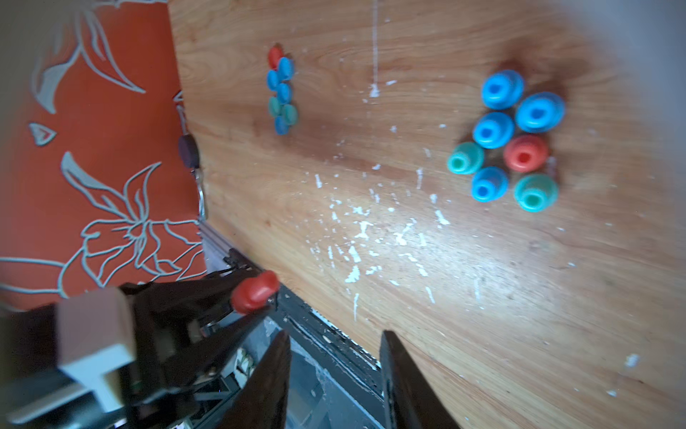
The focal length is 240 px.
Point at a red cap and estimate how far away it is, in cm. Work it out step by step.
Position in the image: (525, 155)
Edges: (518, 137), (533, 170)
Apparent size = √((533 - 518)² + (170 - 137)²) = 36 px
True size ≈ 2.4 cm
Distance = focal length × true size / apparent size = 240 × 2.4 / 36 = 16.0 cm
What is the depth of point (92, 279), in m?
0.610
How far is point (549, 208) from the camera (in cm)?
18.9
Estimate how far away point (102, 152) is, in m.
0.564
